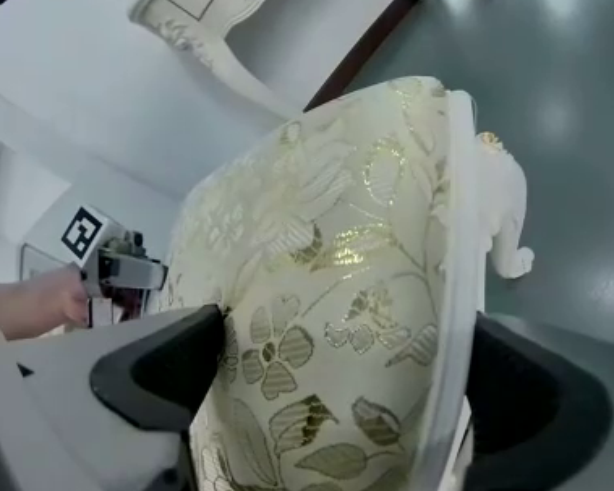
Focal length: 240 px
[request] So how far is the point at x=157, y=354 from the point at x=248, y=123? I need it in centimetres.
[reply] I get 105.2 centimetres.
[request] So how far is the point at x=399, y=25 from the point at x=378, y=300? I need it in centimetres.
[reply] I get 130.0 centimetres.
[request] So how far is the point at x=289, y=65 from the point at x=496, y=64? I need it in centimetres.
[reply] I get 75.6 centimetres.
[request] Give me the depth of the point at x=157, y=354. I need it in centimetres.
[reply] 8.0 centimetres or so.
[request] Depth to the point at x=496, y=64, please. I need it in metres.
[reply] That's 0.436 metres.
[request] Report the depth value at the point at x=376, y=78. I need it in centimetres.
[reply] I'd estimate 80.1 centimetres.
